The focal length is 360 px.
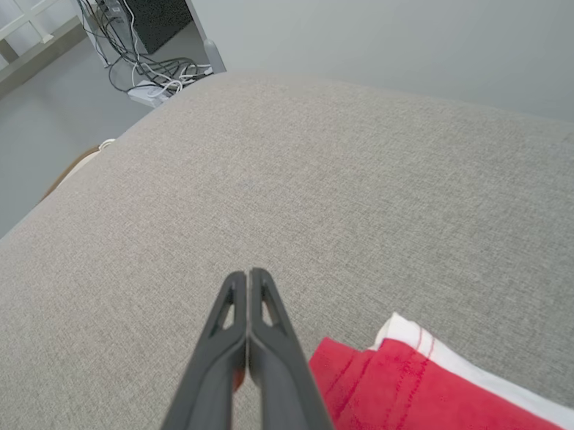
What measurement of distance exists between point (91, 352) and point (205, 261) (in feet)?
0.34

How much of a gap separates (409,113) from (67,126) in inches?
60.03

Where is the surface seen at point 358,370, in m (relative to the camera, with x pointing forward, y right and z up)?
(0.133, 0.026, -0.058)

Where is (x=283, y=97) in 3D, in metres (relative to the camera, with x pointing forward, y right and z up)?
(0.399, -0.006, 0.124)

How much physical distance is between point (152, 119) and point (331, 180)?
0.973 feet

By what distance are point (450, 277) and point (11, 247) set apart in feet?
1.41

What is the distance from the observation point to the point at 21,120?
5.175 ft

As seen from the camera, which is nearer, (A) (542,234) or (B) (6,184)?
(A) (542,234)

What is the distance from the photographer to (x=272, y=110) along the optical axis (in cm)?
38.4

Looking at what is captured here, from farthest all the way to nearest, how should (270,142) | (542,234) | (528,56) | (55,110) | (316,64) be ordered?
(55,110) > (316,64) > (528,56) > (270,142) > (542,234)

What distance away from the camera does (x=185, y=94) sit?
500mm

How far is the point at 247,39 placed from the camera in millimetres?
843

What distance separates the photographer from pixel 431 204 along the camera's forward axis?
0.24 m

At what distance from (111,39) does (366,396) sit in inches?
64.55

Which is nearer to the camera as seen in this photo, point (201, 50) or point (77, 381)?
point (77, 381)

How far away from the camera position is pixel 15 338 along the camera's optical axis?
0.27 metres

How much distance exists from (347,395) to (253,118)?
1.018 feet

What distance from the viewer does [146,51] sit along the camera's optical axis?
4.866 ft

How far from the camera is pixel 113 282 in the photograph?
0.27 m

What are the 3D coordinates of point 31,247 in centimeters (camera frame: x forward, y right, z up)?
(35.2, -27.1, -3.3)

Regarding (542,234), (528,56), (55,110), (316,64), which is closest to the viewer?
(542,234)

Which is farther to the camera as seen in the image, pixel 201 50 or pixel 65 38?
pixel 65 38

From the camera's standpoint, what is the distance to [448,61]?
587 millimetres
